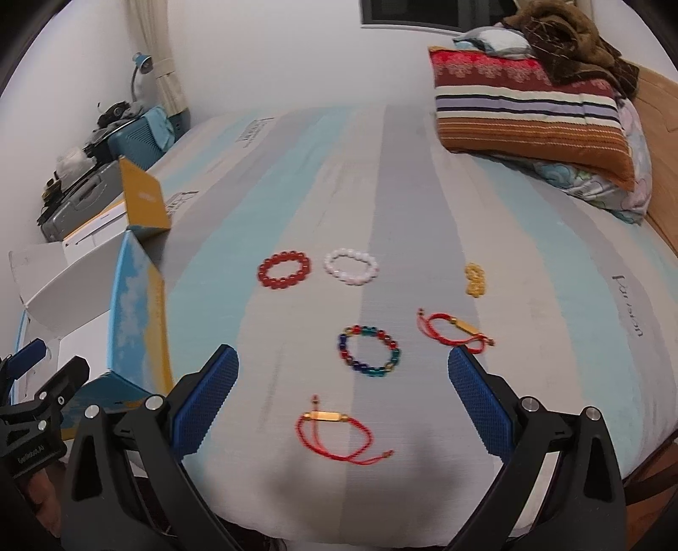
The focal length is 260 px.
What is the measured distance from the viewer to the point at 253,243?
16.66 inches

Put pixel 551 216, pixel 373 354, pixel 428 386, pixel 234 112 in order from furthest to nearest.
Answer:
pixel 234 112 → pixel 551 216 → pixel 373 354 → pixel 428 386

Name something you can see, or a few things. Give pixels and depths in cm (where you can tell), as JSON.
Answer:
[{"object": "box", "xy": [136, 297], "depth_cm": 25.2}, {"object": "multicolour bracelet", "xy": [370, 351]}, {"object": "gold-barred red cord bracelet", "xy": [337, 437]}]

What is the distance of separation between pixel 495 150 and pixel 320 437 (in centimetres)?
84.6

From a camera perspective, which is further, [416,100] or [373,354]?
[416,100]

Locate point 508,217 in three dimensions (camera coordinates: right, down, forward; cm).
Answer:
(33.3, -12.1, 45.0)

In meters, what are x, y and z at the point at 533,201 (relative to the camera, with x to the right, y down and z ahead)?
(0.458, -0.184, 0.500)

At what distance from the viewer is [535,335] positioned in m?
0.267

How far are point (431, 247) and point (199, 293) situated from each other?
363 mm

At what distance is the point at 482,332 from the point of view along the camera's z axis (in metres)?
0.281

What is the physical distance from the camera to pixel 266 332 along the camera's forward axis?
0.303 metres

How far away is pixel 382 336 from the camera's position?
0.948 ft

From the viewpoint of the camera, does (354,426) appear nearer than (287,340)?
Yes

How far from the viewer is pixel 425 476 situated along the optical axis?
0.185 m

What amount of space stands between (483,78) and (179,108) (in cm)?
137.6

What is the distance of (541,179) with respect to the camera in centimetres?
60.3

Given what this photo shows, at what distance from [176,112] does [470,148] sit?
4.504ft

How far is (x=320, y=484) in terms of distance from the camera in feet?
0.610
